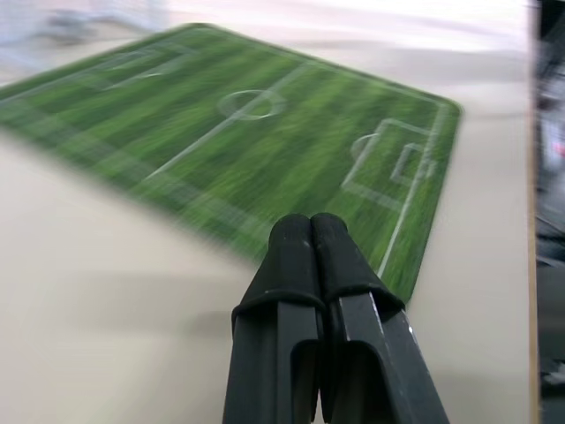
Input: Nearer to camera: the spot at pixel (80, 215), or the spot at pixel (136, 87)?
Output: The spot at pixel (80, 215).
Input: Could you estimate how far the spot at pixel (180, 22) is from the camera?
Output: 0.310 metres.
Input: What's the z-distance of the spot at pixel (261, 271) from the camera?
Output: 0.073 metres.
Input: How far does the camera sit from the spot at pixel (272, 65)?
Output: 0.257 metres.
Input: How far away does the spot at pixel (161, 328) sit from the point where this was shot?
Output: 0.105 metres.
